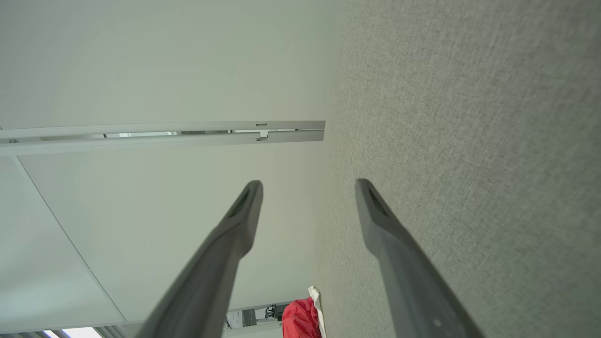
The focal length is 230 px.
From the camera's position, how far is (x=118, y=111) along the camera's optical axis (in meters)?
0.67

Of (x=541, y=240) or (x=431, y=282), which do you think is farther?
(x=541, y=240)

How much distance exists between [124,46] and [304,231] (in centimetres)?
88.3

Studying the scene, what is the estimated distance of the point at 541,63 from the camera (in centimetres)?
9.0

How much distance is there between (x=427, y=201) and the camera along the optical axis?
0.16 metres

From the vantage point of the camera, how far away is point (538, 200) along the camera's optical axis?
9.6cm

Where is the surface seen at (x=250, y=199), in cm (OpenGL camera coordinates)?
(-2.0, -1.3, -9.5)

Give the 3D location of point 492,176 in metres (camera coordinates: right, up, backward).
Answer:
(0.098, -0.004, -0.115)

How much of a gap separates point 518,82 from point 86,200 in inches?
44.16

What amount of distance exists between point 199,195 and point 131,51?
496 mm

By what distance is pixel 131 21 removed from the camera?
1.854 feet

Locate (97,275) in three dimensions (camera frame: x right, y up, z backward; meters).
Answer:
(-0.898, -0.475, -0.990)

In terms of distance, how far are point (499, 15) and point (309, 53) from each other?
619mm

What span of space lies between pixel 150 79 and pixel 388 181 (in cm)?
71.2

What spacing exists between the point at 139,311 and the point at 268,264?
2.420 ft

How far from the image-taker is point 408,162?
0.577ft

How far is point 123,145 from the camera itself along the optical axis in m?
0.73

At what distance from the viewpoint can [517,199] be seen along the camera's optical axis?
10.4 cm

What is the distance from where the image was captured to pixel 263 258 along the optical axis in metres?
1.08

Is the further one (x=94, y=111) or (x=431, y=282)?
(x=94, y=111)

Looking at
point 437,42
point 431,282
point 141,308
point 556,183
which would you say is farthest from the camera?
point 141,308

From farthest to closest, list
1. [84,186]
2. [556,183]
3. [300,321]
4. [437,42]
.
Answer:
[84,186], [300,321], [437,42], [556,183]

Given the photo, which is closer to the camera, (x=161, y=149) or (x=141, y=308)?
(x=161, y=149)
